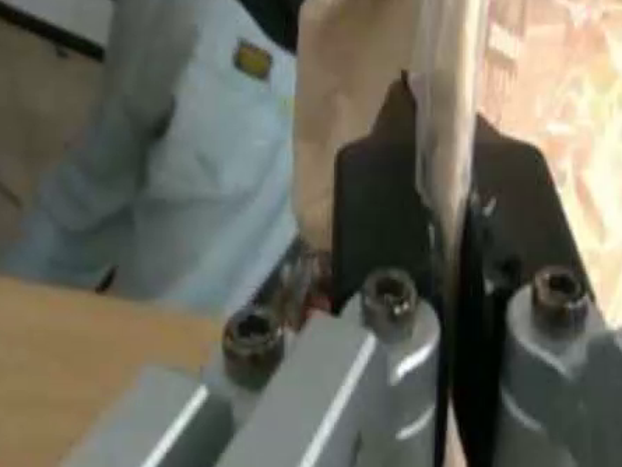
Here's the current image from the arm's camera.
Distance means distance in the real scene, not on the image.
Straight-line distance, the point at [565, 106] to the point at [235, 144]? The estimated distance from the point at [235, 144] to the point at [565, 106] is 0.793 metres.
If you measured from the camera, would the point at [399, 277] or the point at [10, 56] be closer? In the comparison between the point at [399, 277] and the point at [10, 56], the closer to the camera is the point at [399, 277].
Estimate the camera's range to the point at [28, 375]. The range from the camera to the point at [28, 375] is 0.567 metres.
